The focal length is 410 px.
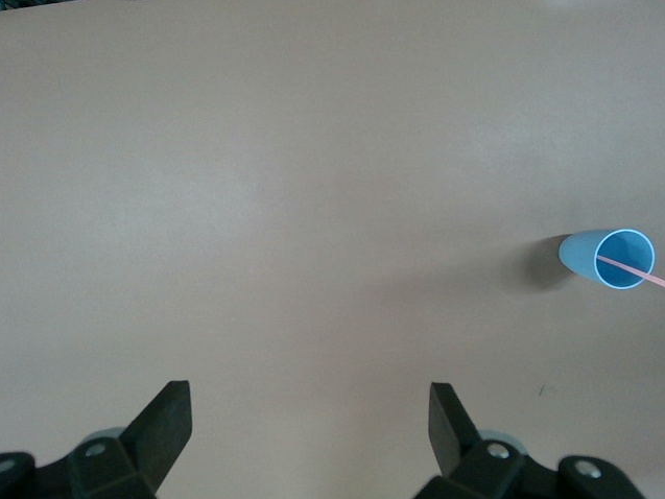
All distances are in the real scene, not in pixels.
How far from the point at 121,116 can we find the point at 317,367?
477 millimetres

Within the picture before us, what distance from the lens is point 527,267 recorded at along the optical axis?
620 millimetres

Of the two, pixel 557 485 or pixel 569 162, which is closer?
pixel 557 485

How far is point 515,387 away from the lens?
25.05 inches

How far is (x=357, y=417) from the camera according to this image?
2.091ft

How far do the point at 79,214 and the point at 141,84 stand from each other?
0.21 meters

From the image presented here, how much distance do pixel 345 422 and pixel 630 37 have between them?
2.368 feet

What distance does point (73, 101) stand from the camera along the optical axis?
59.0cm

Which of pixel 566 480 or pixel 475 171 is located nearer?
pixel 566 480

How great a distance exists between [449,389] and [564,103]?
61.3 centimetres

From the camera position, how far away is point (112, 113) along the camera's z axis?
1.942 ft

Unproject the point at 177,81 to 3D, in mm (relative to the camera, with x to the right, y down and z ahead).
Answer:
(-225, -244, 589)

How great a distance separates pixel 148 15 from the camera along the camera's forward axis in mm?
581

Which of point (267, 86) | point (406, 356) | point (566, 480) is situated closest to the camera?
point (566, 480)

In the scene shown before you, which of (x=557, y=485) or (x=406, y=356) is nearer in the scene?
(x=557, y=485)

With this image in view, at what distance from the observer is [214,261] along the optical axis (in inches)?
24.12

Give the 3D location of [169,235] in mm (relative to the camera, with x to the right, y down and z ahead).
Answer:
(-245, -21, 608)

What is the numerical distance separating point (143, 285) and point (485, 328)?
53.2 centimetres

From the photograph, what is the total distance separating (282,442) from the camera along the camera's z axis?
639 millimetres

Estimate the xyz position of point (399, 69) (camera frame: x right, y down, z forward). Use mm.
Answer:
(98, -263, 591)

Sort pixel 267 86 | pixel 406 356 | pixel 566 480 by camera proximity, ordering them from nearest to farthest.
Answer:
1. pixel 566 480
2. pixel 267 86
3. pixel 406 356

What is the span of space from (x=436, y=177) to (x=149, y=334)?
49.9cm

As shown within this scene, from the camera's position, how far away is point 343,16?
58.4 centimetres
